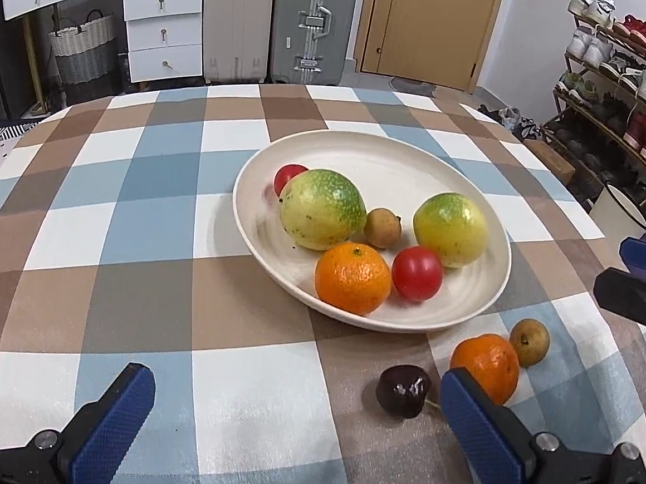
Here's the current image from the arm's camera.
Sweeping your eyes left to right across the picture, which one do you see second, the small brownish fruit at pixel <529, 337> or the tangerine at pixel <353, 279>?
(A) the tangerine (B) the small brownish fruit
(B)
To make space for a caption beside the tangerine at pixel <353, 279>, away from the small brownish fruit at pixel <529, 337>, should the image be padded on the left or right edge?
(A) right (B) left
(B)
